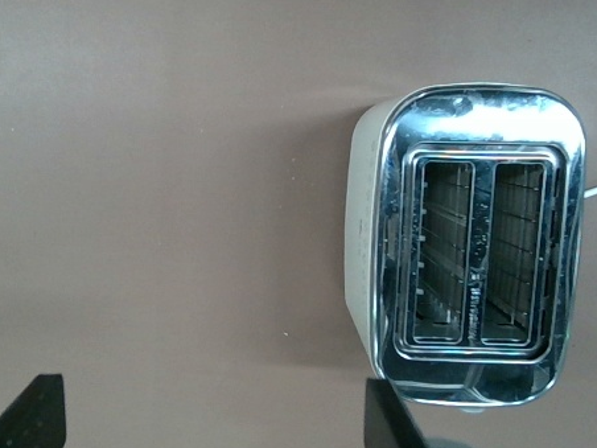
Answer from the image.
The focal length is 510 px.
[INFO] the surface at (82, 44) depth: 52.7 centimeters
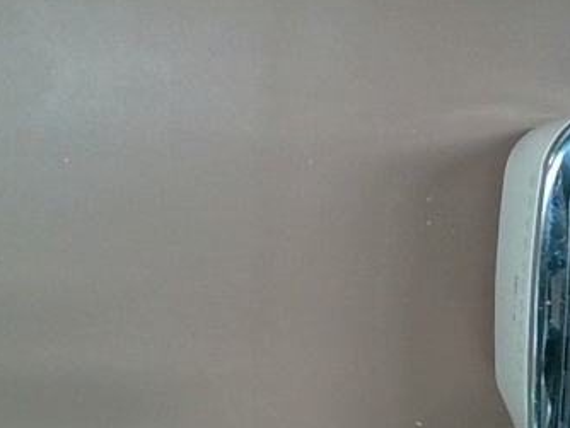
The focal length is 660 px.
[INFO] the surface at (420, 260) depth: 55.3 centimeters
